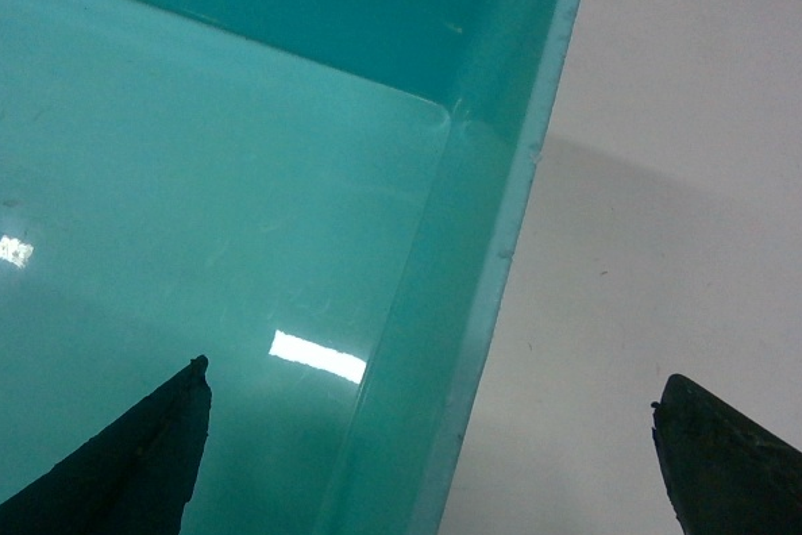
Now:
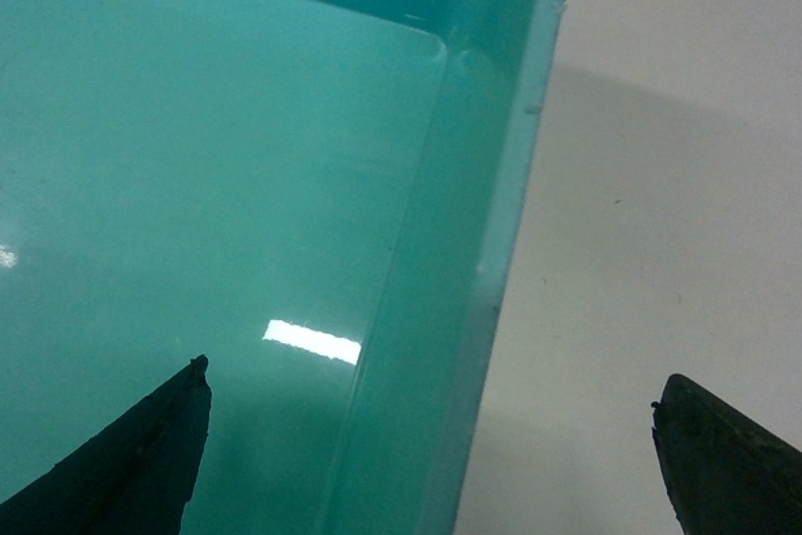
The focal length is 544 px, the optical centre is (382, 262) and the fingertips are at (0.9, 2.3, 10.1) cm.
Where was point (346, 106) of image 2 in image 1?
[354, 167]
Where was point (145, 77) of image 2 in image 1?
[165, 133]
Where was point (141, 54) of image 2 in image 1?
[163, 111]
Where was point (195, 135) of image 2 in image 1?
[210, 190]
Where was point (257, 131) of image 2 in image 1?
[269, 188]
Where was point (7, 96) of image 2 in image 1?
[35, 145]
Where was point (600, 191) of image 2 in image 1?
[588, 262]
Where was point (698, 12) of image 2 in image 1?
[692, 93]
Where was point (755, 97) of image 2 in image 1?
[741, 177]
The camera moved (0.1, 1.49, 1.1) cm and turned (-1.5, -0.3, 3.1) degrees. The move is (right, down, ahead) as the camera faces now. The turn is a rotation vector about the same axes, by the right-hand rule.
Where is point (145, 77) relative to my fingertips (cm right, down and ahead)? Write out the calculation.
In image 1: (165, 133)
Lens distortion: small
With the camera's turn undone = (165, 133) rotated by (1.5, 0.3, -3.1) degrees = (160, 130)
Parallax in y = 130 - 77 = 53 px
Pixels from centre = 130 - 262 = -132 px
Depth = (focal length * move down - pixels from centre * move ahead) / parallax = (544 * 1.49 - (-132) * 1.1) / 53 = (810.56 - (-145.2)) / 53 = 955.76 / 53 = 18.0 cm
Right of the camera = (x - centre x) * depth / focal length = (145 - 382) * 18.0 / 544 = -7.8 cm
Down from the camera = (y - centre y) * depth / focal length = (77 - 262) * 18.0 / 544 = -6.1 cm
From the fingertips = (right, down, depth) - fingertips = (-7.8, -6.1, 18.0) - (0.9, 2.3, 10.1) = (-8.7, -8.4, 7.9) cm
Is that point where the fingertips would close? no
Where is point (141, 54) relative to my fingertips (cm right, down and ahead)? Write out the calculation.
In image 1: (163, 111)
Lens distortion: small
With the camera's turn undone = (163, 111) rotated by (1.5, 0.3, -3.1) degrees = (156, 108)
Parallax in y = 108 - 54 = 54 px
Pixels from centre = 108 - 262 = -154 px
Depth = (focal length * move down - pixels from centre * move ahead) / parallax = (544 * 1.49 - (-154) * 1.1) / 54 = (810.56 - (-169.4)) / 54 = 979.96 / 54 = 18.1 cm
Right of the camera = (x - centre x) * depth / focal length = (141 - 382) * 18.1 / 544 = -8.0 cm
Down from the camera = (y - centre y) * depth / focal length = (54 - 262) * 18.1 / 544 = -6.9 cm
From the fingertips = (right, down, depth) - fingertips = (-8.0, -6.9, 18.1) - (0.9, 2.3, 10.1) = (-8.9, -9.2, 8.0) cm
Is that point where the fingertips would close? no
